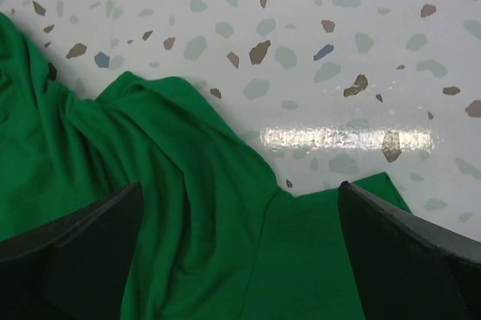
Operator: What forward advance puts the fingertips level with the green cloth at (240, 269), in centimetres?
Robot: 0.6 cm
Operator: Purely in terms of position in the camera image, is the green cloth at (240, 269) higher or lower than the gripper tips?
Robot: lower
